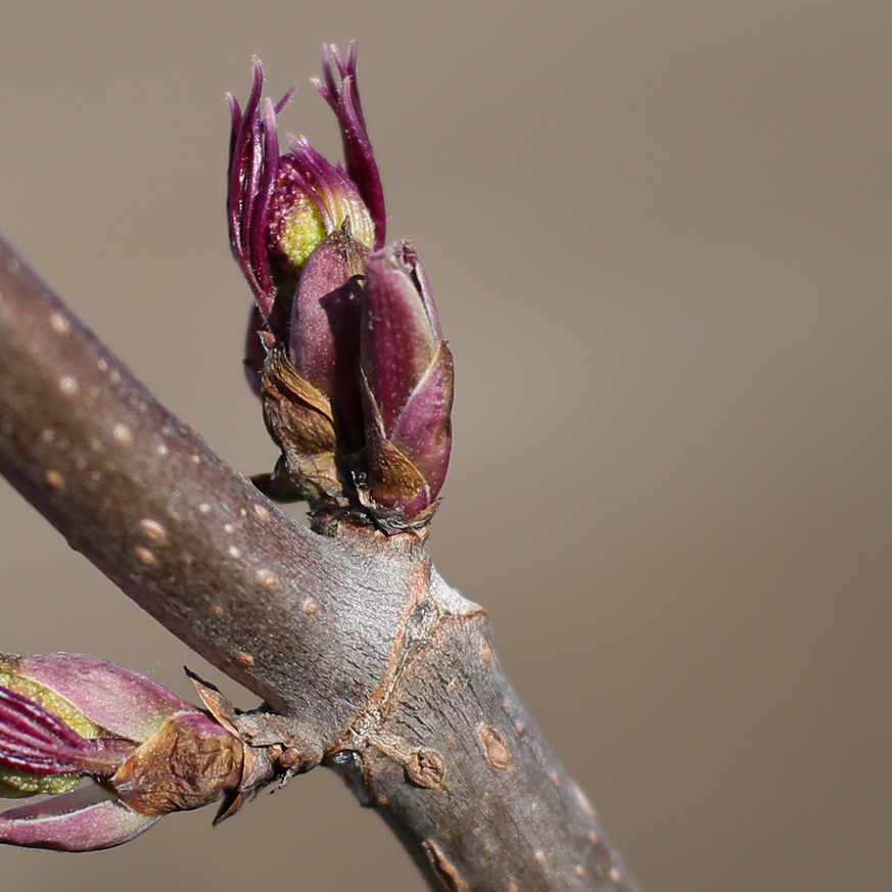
The span of the bud cluster near x=338, y=316 along its longest direction is 0.8 inches.
The bud cluster near x=338, y=316 is roughly 0.3 inches across.
